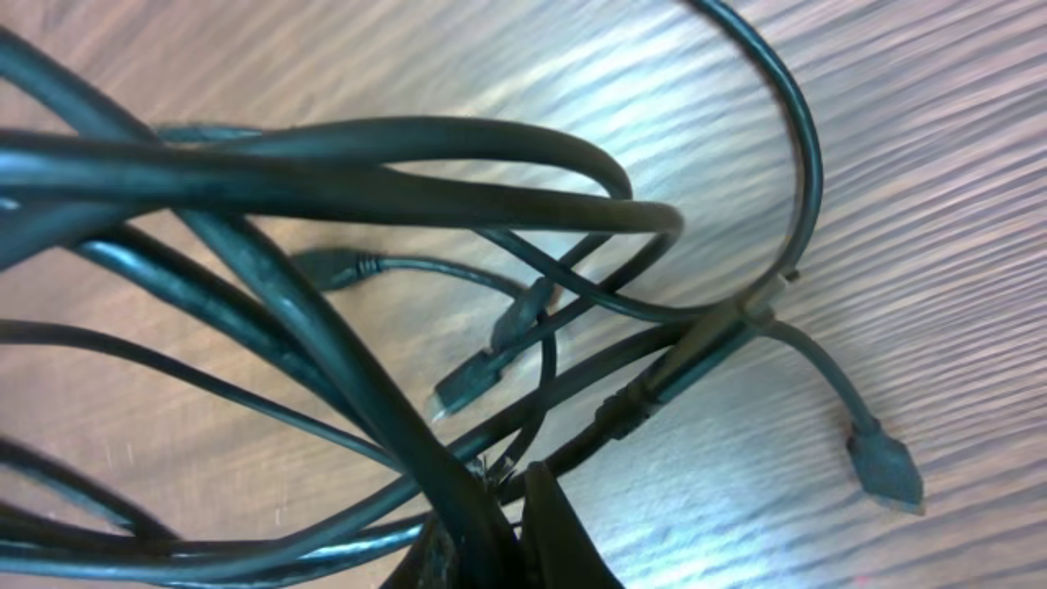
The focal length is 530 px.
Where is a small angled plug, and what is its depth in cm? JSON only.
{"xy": [880, 458], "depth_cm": 16.4}
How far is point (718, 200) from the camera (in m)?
0.169
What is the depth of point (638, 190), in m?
0.174
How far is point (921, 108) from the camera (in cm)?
15.3
